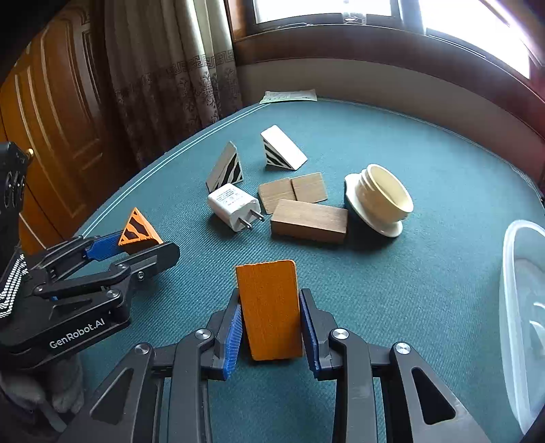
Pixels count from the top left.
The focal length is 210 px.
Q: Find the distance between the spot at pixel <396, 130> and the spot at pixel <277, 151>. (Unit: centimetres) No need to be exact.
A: About 24 centimetres apart.
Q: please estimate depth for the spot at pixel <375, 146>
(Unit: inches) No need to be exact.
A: Approximately 10 inches.
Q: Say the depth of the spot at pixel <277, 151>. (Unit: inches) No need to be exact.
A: Close to 9 inches.
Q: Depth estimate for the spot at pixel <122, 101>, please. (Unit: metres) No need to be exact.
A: About 0.59 metres from the camera.
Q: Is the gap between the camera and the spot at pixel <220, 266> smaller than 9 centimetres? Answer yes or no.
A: no
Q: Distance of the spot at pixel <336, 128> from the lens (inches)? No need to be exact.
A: 12 inches from the camera.
